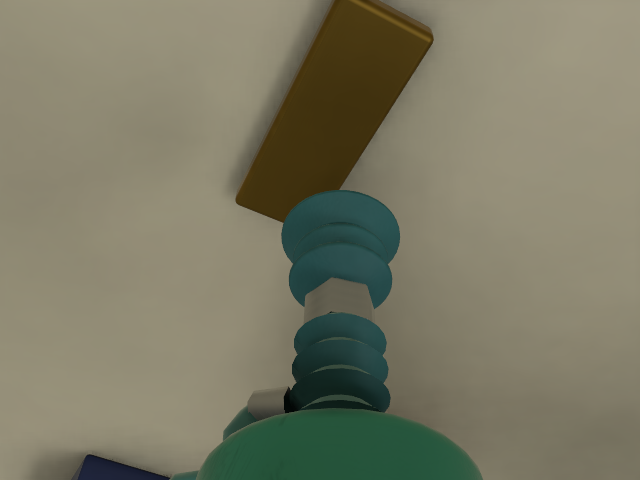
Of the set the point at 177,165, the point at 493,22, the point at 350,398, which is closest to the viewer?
the point at 350,398

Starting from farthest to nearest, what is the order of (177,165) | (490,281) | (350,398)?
(490,281), (177,165), (350,398)

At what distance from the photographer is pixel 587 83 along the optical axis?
168 mm

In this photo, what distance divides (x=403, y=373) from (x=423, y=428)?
189mm

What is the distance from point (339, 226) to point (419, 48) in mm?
67

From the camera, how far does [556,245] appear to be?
0.207 m

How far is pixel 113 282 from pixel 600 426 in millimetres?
227

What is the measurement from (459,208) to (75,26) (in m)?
0.128

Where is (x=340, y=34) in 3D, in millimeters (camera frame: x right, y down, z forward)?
(5, -53, 153)

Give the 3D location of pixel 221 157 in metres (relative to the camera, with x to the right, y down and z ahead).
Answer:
(-0.031, -0.026, 0.187)

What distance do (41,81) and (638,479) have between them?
32.8 cm

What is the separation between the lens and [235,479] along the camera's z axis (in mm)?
68

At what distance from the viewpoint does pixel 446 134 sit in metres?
0.180

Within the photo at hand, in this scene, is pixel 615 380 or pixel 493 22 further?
pixel 615 380

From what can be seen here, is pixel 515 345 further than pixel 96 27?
Yes

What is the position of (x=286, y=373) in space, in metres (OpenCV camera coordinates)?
(-0.015, 0.058, 0.257)

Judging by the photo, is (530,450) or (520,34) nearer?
(520,34)

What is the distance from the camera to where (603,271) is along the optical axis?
0.214 meters

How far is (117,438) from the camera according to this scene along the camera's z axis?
295 mm

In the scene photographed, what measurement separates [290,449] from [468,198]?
14.3 cm

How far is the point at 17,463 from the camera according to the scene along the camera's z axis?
31.3 cm

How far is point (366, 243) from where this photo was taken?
114 millimetres

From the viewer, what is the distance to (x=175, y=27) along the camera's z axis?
16.1 cm
